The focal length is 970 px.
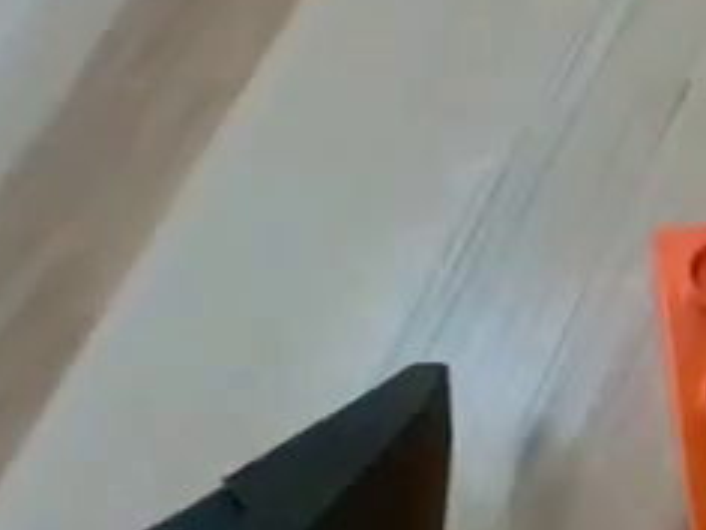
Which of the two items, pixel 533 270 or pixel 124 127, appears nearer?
pixel 533 270

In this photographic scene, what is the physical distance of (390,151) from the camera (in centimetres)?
15.7

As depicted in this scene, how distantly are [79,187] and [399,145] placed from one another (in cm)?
5.2

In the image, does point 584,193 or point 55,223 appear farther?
point 55,223

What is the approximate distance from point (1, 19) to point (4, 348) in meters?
0.057

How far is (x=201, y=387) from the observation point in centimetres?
15.7

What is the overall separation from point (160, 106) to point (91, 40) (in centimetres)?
1.8

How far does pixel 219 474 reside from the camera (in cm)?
15.3

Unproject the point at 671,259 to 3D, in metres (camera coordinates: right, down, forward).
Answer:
(0.041, -0.001, 0.122)

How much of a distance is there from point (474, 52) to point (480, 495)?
7.0 centimetres

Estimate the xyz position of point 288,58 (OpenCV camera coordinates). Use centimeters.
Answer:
(-1.0, -3.4, 16.6)

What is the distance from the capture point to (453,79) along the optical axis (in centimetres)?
15.7

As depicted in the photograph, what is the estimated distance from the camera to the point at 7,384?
16.6cm

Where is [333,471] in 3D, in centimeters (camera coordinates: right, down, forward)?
(-0.1, 1.6, 8.1)

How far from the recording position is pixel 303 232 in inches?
6.22

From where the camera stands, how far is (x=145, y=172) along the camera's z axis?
0.551ft

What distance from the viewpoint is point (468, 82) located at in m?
0.156

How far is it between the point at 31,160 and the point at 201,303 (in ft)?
0.128

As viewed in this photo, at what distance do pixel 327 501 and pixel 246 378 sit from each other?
0.082 metres

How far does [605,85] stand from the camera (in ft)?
0.491

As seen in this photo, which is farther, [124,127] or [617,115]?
[124,127]
